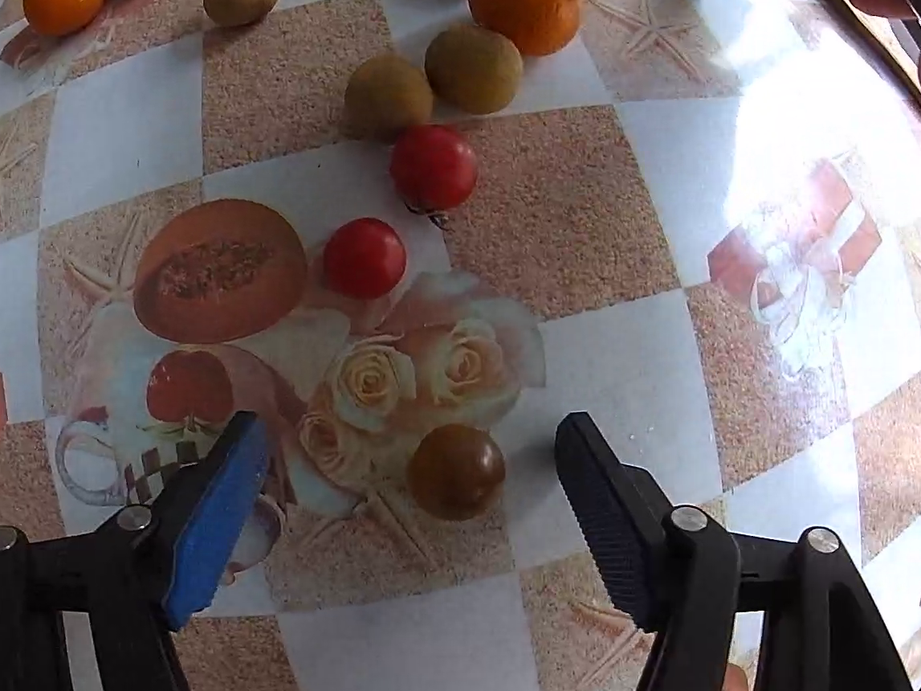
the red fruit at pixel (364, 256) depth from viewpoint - 4.5 in
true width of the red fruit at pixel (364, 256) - 0.8 in
